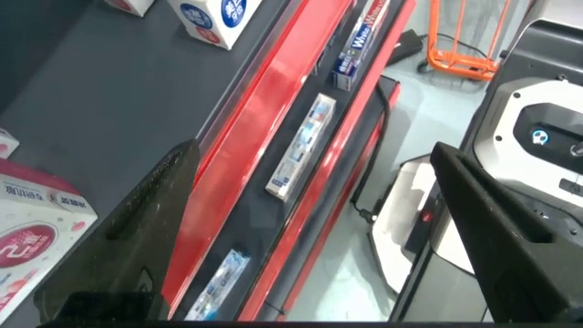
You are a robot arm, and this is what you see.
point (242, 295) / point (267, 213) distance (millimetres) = 160
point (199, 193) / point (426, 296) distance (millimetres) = 237
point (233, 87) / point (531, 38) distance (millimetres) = 380
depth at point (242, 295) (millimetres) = 556
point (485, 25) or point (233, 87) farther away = point (485, 25)
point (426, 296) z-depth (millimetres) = 285
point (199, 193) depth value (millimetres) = 190
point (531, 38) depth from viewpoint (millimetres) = 360
